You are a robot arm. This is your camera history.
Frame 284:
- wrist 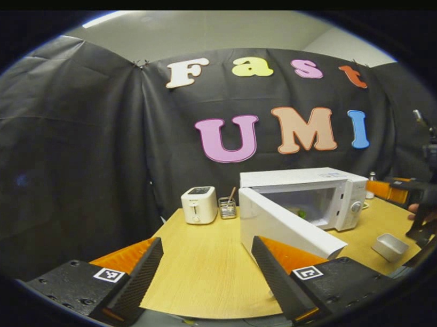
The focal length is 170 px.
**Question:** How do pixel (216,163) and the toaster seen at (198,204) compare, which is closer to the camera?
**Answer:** the toaster seen at (198,204)

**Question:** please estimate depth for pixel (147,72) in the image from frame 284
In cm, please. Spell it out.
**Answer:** eighty-six centimetres

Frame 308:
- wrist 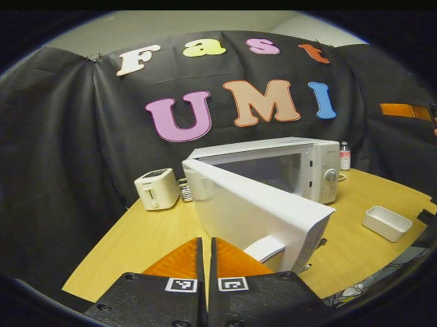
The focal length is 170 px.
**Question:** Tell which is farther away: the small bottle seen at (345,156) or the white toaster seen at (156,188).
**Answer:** the small bottle

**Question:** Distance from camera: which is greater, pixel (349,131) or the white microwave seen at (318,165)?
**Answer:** pixel (349,131)

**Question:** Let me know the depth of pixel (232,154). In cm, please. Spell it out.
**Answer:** thirty-eight centimetres

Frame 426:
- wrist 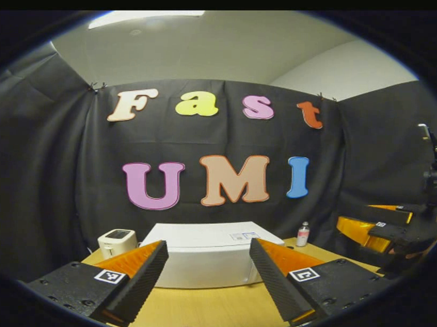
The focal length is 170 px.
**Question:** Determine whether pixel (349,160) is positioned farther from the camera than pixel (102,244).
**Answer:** yep

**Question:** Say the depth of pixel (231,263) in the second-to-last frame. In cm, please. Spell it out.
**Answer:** nine centimetres

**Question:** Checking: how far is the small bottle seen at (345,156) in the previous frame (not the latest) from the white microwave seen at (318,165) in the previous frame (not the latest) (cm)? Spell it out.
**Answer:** forty-eight centimetres

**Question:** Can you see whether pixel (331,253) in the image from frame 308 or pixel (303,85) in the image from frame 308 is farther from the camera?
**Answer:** pixel (303,85) in the image from frame 308

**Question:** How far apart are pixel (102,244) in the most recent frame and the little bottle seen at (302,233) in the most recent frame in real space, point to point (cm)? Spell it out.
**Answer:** eighty-seven centimetres

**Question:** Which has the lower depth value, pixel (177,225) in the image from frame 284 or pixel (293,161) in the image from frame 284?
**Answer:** pixel (177,225) in the image from frame 284

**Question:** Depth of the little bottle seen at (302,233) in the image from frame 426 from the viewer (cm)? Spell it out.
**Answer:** sixty-six centimetres

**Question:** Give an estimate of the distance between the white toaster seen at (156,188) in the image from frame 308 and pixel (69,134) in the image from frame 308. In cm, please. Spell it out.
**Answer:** fifty-one centimetres

